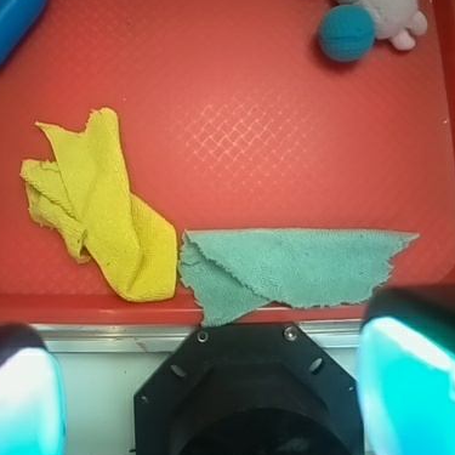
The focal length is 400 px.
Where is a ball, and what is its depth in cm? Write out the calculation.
Pixel: (345, 33)
Edge pixels: (318, 33), (375, 33)
Span in pixels = 375 - 318 = 57 px
Real span: about 4.0 cm
Depth = focal length * real span / span in pixels = 400 * 4.0 / 57 = 28.1 cm
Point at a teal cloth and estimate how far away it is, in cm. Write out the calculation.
Pixel: (294, 266)
Edge pixels: (181, 279), (390, 273)
Span in pixels = sqrt((390 - 181)^2 + (279 - 273)^2) = 209 px
Real span: about 15.1 cm
Depth = focal length * real span / span in pixels = 400 * 15.1 / 209 = 28.9 cm
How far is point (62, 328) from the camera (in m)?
0.284
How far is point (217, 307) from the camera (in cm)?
27.8
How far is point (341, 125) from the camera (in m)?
0.309
